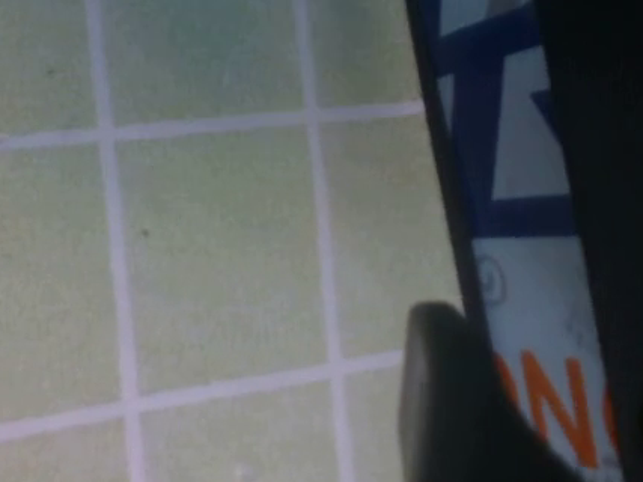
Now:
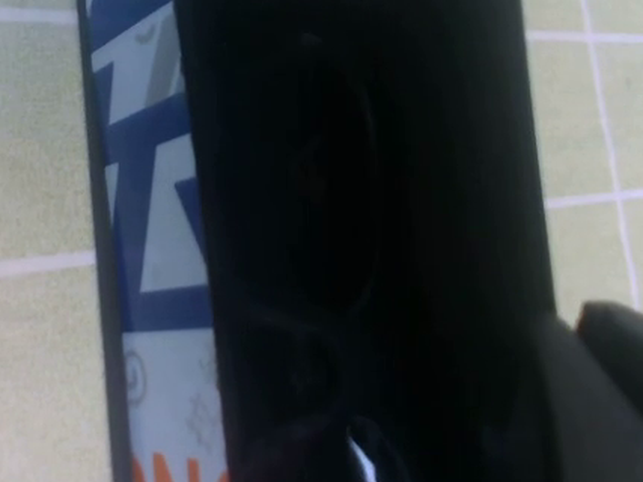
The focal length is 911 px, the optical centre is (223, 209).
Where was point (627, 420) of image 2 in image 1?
on the gripper
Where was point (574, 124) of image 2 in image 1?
out of view
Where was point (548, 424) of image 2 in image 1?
on the gripper
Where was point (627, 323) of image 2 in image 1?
on the gripper
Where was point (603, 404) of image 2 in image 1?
on the gripper
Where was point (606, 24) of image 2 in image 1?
out of view
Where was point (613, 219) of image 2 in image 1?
out of view
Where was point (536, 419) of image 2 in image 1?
on the gripper
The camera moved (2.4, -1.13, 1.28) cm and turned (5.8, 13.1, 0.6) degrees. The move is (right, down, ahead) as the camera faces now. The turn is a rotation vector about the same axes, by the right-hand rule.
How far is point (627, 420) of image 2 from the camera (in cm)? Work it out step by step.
Same point in image 1: it moves with the camera, so can't triangulate
Depth by eye: about 8.7 cm
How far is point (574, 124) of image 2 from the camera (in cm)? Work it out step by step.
Same point in image 1: out of view, so can't triangulate
Depth by eye: about 26.4 cm
